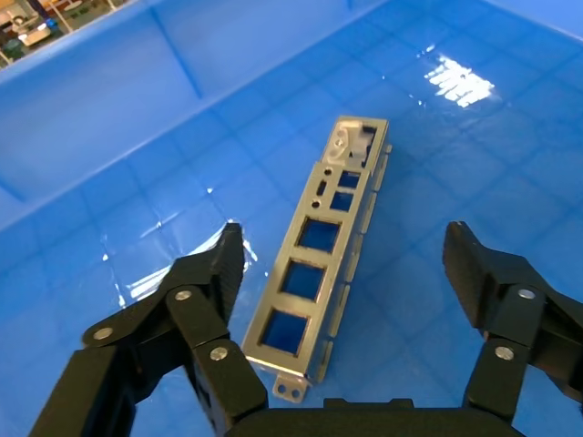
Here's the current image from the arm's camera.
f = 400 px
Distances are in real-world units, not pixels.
(1) Quick check: how far is the spot at pixel x=547, y=124 from the spot at pixel x=386, y=51? No need to be exact.
Solution: 13 centimeters
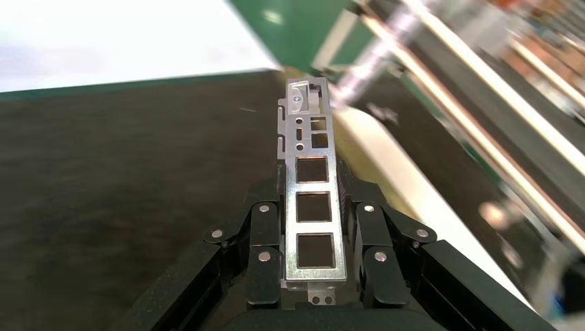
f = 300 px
(2) Quick check: how far is the spot at pixel x=65, y=55 from the spot at pixel x=488, y=242? No need to be exact.
Solution: 142 centimeters
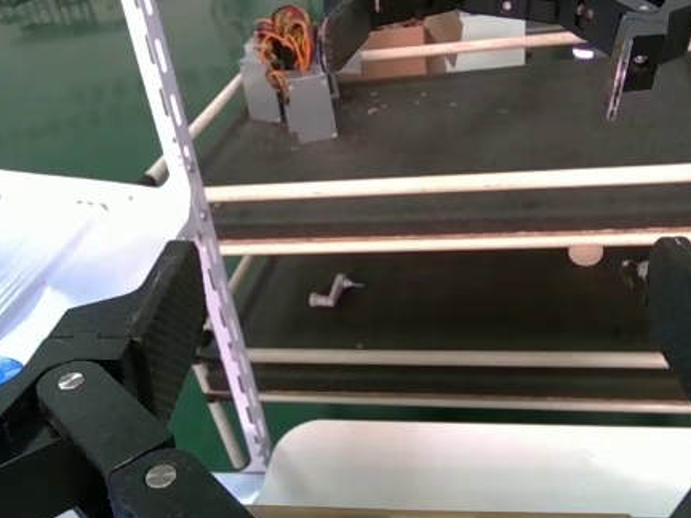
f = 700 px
(3) Quick check: how far is the spot at pixel x=469, y=446 from the spot at pixel x=591, y=143? No need to be exact.
Solution: 78 centimeters
